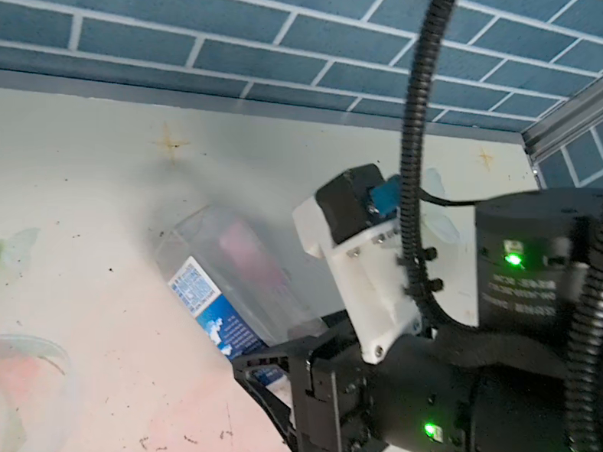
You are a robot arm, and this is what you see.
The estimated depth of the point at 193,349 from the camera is 35 cm.
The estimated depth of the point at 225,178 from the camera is 43 cm.
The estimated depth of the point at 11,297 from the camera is 31 cm.
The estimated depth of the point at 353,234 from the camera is 26 cm.
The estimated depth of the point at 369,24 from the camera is 45 cm.
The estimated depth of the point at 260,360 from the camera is 30 cm.
